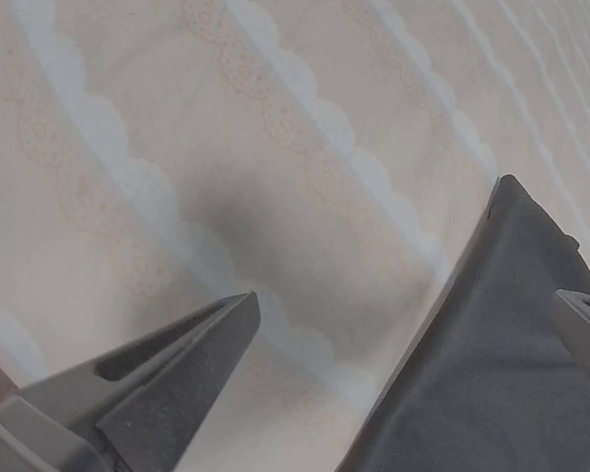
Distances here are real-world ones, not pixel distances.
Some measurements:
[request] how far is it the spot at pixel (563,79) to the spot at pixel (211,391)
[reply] 15.1 inches
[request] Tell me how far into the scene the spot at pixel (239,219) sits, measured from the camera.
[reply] 5.0 inches
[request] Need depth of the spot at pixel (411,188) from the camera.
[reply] 6.1 inches
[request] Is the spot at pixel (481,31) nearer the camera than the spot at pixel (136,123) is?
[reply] no
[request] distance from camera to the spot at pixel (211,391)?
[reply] 3.4 inches
